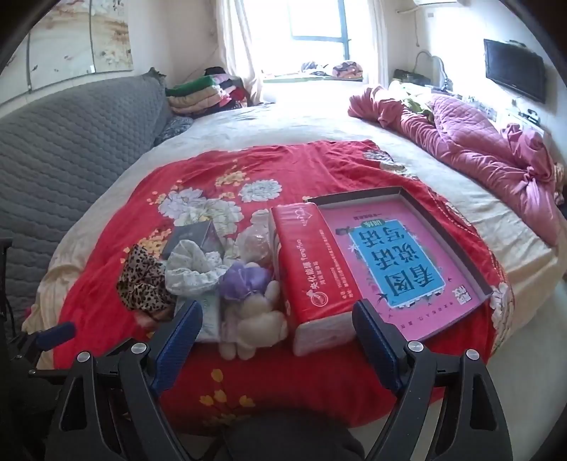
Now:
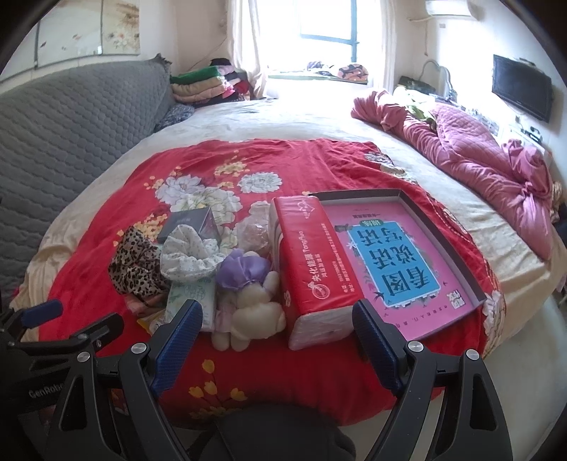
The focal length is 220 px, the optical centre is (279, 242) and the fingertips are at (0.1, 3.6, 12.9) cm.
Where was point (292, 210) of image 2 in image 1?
[289, 219]
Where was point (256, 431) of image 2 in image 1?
[263, 435]
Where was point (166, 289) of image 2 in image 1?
[172, 303]
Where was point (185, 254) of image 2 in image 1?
[188, 269]
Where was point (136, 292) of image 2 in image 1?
[143, 307]
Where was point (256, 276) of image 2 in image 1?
[258, 286]
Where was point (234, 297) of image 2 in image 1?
[238, 308]
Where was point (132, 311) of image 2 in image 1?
[141, 326]
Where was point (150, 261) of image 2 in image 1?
[155, 278]
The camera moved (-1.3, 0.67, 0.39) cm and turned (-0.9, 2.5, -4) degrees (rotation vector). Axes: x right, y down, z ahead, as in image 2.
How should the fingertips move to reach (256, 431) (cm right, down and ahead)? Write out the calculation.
Match in image 1: (263, 435)
Lens distortion: too large to triangulate
Depth by eye ≈ 15.5 cm
Right of the camera ≈ -2.2 cm
Down from the camera ≈ 18.4 cm
From the fingertips = (right, down, depth) - fingertips = (-2.2, 18.4, 15.5) - (0.1, 3.6, 12.9) = (-2.3, 14.8, 2.6) cm
Between the fingers? no
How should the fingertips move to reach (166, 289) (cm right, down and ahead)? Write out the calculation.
Match in image 1: (172, 303)
Lens distortion: significant, but it mostly cancels in the depth
With the camera's turn undone = (172, 303) rotated by (0.9, -2.5, 4) degrees = (156, 293)
Disparity in x = 156 - 166 = -10 px
Pixels from centre = 156 - 279 = -123 px
Depth = (focal length × move right - pixels from centre × move ahead) / disparity = (220 × (-1.3) - (-123) × 0.39) / (-10) = (-286 - (-47.97)) / (-10) = -238.03 / (-10) = 23.8 cm
Right of the camera ≈ -13.8 cm
Down from the camera ≈ 5.6 cm
From the fingertips = (right, down, depth) - fingertips = (-13.8, 5.6, 23.8) - (0.1, 3.6, 12.9) = (-13.9, 2.0, 10.9) cm
Between the fingers? no
